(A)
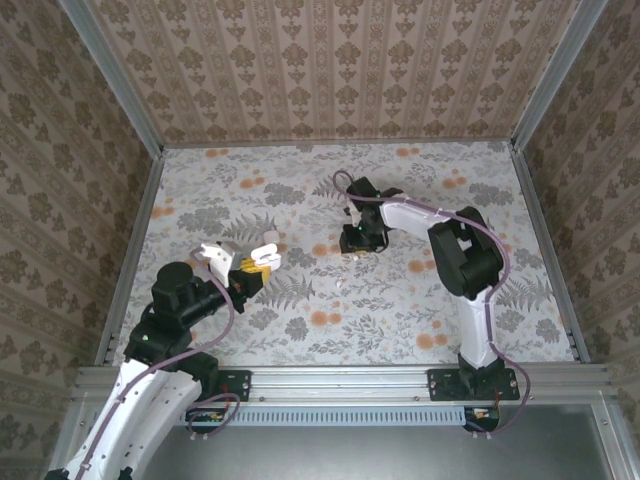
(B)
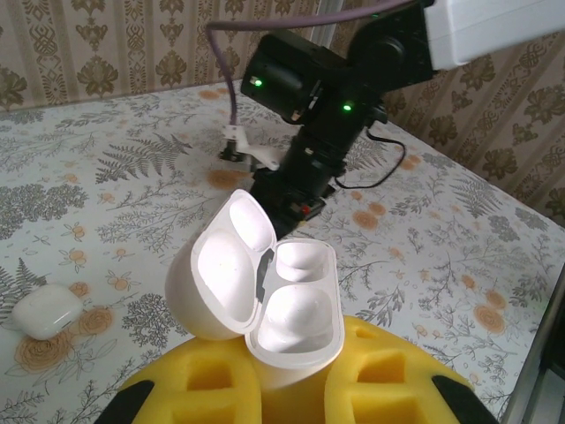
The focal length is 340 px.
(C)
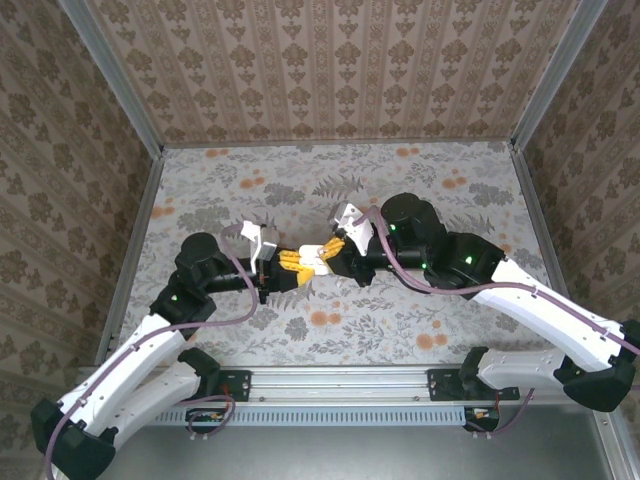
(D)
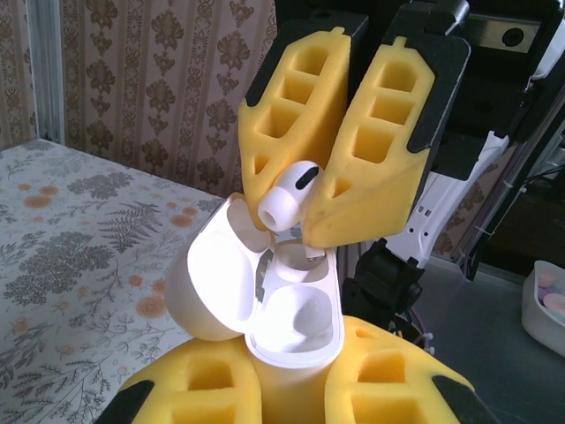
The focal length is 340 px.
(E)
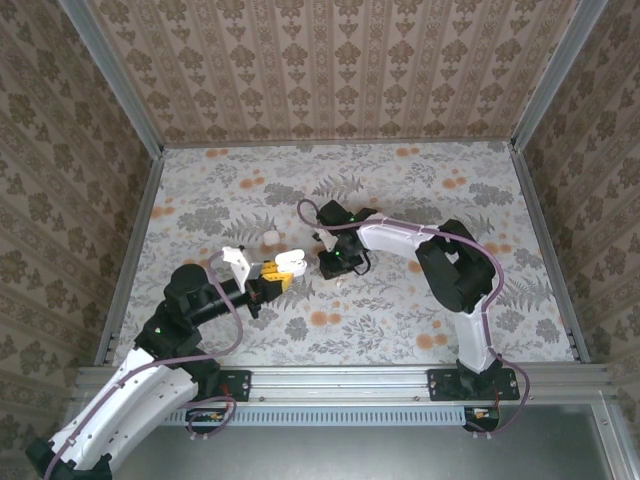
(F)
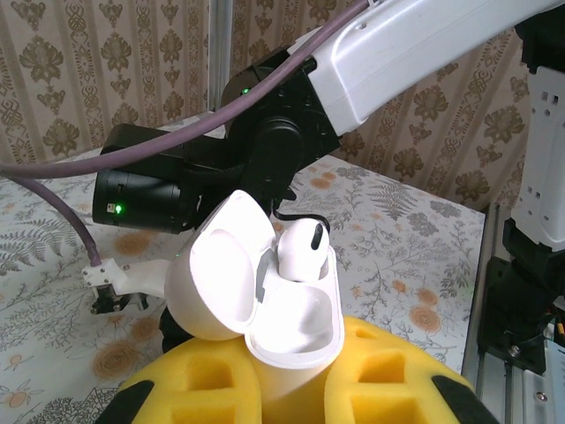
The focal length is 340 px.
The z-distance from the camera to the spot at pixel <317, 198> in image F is 636 mm.
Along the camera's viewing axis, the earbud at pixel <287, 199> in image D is 94 mm out.
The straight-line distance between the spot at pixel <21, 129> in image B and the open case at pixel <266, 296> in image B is 559 mm.
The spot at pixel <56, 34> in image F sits 568 mm from the camera.
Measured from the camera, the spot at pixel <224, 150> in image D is 784 mm away.
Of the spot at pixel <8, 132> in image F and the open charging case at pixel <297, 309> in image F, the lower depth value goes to the open charging case at pixel <297, 309> in image F.
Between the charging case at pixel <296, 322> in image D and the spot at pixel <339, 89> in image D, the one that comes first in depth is the charging case at pixel <296, 322> in image D.
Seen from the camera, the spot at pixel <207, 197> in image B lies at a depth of 470 mm.
